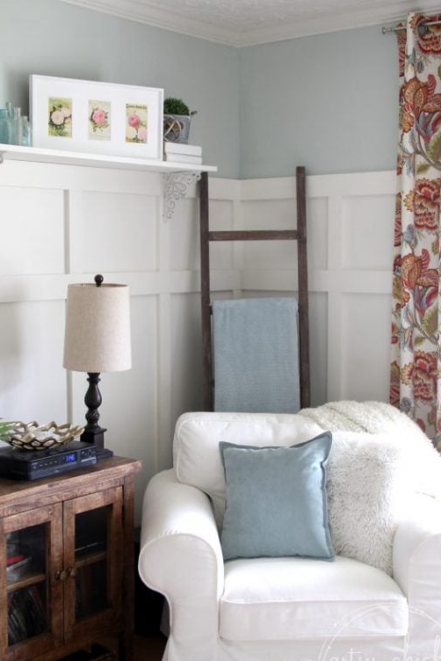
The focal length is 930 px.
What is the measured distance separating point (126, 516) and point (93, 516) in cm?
14

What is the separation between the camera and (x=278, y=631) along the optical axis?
2789mm

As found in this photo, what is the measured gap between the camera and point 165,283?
3945 millimetres

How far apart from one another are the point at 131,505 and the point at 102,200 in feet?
3.96

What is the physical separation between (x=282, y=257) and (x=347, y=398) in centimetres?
70

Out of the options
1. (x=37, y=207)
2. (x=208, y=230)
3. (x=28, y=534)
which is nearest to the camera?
(x=28, y=534)

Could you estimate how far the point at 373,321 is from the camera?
3906 millimetres

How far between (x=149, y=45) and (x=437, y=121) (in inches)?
47.5

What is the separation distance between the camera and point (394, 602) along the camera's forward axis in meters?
2.82

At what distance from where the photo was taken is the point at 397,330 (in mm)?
3785

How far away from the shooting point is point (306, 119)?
4053 mm

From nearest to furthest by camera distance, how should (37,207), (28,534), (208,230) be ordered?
1. (28,534)
2. (37,207)
3. (208,230)

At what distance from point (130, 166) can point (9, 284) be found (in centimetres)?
68

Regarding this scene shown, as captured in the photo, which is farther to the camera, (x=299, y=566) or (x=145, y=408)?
(x=145, y=408)

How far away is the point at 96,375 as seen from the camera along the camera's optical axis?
3.28 m

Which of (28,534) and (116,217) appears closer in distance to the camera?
(28,534)

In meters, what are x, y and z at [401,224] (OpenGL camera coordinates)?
(0.72, 0.42, -3.71)

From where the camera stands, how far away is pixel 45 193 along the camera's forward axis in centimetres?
339

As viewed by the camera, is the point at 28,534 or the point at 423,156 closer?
the point at 28,534

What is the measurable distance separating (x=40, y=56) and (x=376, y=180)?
1436mm

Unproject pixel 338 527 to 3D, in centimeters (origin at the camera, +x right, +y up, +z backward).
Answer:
(40, -66, -314)

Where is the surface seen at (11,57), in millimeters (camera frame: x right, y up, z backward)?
(-738, 965, -3252)

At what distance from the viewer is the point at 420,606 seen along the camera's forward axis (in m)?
2.83
